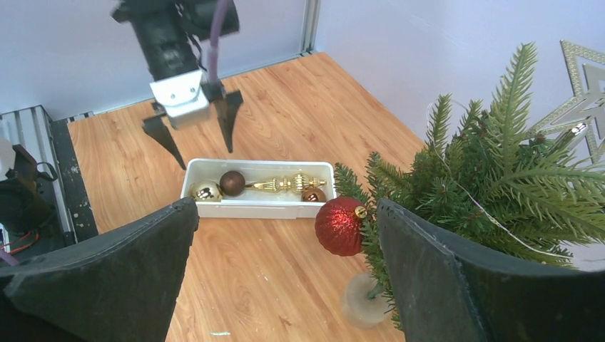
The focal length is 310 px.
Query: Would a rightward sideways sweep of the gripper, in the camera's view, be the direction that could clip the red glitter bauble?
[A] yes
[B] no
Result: A
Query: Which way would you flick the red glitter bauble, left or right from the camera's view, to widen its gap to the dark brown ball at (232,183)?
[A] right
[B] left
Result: A
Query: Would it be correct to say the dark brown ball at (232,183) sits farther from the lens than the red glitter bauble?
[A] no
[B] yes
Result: B
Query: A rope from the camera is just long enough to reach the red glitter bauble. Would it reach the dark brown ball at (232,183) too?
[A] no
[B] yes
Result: A
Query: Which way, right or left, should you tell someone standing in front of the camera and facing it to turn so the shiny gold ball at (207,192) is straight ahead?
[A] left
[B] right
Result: B
